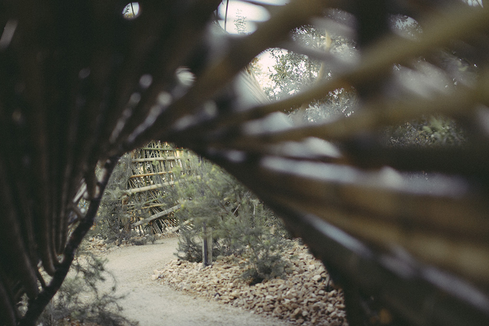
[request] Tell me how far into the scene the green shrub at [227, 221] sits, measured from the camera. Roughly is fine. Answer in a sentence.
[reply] Looking through the camera, the green shrub at [227, 221] is about 404 centimeters away.
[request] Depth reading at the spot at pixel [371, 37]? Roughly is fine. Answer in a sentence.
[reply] Along the camera's viewing axis, the spot at pixel [371, 37] is 98 centimeters out.
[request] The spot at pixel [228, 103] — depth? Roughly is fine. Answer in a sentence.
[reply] The photo places the spot at pixel [228, 103] at a depth of 125 centimeters.
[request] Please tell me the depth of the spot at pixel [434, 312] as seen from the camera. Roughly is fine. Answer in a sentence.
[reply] From where the picture was taken, the spot at pixel [434, 312] is about 96 centimeters away.
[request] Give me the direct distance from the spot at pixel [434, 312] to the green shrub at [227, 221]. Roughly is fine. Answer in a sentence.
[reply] The distance from the spot at pixel [434, 312] to the green shrub at [227, 221] is 310 centimeters.
